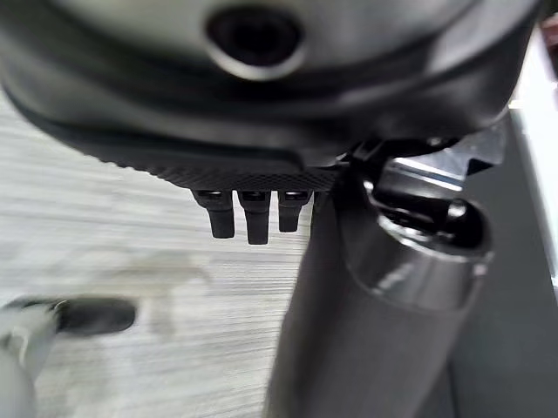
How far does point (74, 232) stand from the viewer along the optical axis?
1.741 ft

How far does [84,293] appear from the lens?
1.697ft

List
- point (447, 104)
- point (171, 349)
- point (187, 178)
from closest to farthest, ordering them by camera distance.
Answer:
point (447, 104)
point (187, 178)
point (171, 349)

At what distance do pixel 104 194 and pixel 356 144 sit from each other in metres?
0.650

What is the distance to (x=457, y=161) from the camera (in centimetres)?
6.1

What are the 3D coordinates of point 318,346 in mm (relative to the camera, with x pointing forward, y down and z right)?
(65, 31, 7)

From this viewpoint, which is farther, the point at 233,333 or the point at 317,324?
the point at 233,333

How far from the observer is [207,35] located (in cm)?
4.1

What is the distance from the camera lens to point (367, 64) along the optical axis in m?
0.044

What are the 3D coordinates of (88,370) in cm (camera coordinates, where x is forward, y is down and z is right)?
(49.6, 28.5, -38.3)

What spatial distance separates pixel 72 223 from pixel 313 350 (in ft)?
2.120

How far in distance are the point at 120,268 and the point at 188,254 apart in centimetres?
13.3

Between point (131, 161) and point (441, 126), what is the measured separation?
0.072 meters

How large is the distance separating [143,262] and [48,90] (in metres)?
0.597

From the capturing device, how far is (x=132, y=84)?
0.047 meters

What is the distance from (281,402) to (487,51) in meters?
0.098

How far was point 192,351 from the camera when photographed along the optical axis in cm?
57.4

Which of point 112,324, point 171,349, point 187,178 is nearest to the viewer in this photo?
point 187,178

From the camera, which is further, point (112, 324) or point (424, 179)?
point (112, 324)

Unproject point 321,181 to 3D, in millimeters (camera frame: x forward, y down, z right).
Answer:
(83, -12, 9)

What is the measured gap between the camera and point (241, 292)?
25.02 inches

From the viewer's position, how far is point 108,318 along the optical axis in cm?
44.7

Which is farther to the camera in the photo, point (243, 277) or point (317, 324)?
point (243, 277)
